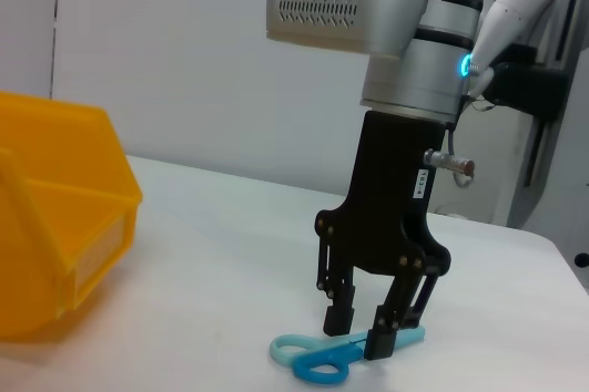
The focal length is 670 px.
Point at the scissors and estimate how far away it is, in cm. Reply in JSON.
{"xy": [336, 352], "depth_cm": 42.3}
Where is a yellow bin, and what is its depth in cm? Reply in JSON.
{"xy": [21, 184], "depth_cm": 35.9}
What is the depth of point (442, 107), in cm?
36.8
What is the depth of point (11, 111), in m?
0.484
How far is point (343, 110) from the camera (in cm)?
78.3
